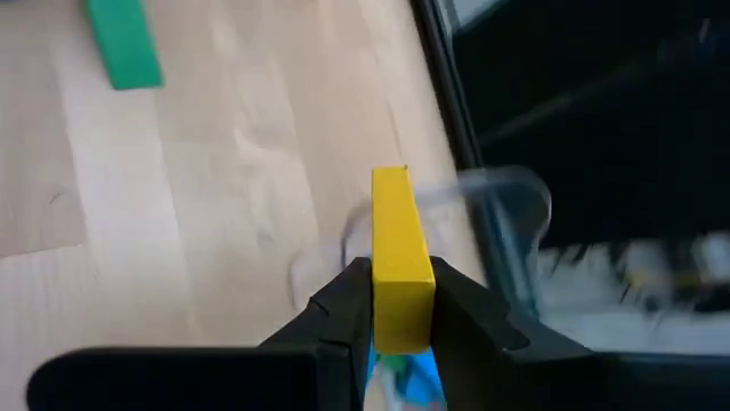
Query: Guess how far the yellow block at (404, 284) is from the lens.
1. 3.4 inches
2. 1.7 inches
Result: 1.
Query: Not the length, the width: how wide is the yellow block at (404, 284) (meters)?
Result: 0.014 meters
